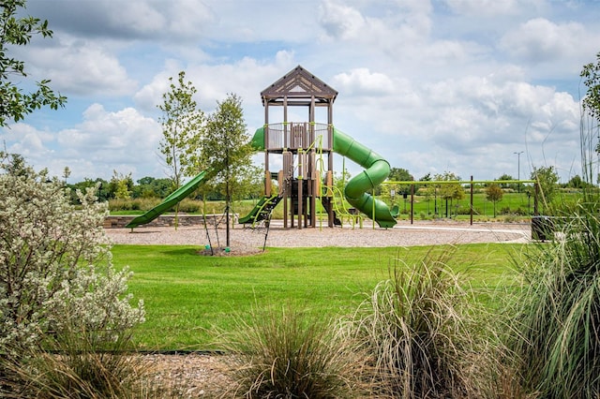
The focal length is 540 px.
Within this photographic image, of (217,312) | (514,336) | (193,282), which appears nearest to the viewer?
(514,336)

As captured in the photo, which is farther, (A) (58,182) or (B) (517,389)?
(A) (58,182)

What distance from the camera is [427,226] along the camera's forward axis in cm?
2392

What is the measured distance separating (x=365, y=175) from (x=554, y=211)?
16.6 metres

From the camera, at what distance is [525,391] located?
3068 mm

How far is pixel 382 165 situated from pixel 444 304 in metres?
18.2

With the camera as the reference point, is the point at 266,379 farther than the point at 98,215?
No

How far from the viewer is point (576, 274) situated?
333 centimetres

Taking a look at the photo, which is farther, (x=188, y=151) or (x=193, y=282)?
(x=188, y=151)

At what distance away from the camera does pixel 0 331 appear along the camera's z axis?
3324mm

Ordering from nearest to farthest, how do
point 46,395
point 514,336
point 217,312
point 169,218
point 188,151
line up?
1. point 46,395
2. point 514,336
3. point 217,312
4. point 188,151
5. point 169,218

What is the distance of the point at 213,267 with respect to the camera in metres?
10.7

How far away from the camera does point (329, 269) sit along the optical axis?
9.77 meters

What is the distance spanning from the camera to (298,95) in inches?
845

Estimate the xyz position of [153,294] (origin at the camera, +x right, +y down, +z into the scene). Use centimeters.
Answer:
(-189, 123, 697)

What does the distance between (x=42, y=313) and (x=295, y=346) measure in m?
1.68

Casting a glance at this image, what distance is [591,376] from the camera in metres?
3.15

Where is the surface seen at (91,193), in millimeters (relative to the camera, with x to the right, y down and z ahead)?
(-1430, -42, 3709)

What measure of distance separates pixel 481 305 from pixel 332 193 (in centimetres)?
1697

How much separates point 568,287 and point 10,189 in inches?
142

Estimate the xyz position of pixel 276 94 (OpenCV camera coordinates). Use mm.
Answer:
(-946, -4173, 21406)

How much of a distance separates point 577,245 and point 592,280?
1.01 ft

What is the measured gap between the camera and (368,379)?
10.4ft
